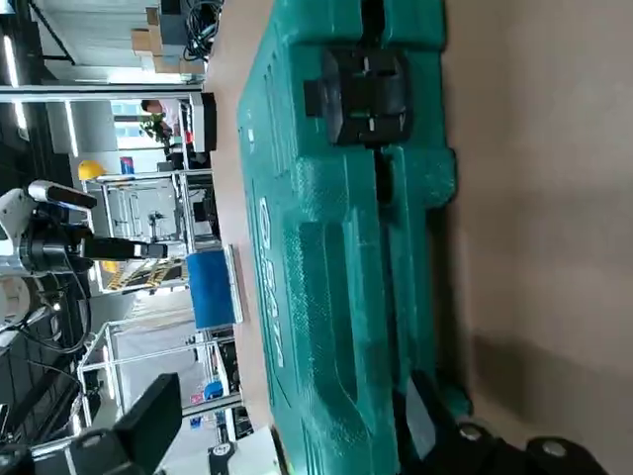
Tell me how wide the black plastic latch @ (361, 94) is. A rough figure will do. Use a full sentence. The estimated width of the black plastic latch @ (361, 94) is 5 centimetres.
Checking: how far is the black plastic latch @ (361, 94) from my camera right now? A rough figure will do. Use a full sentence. The camera sees the black plastic latch @ (361, 94) at a depth of 18 centimetres.
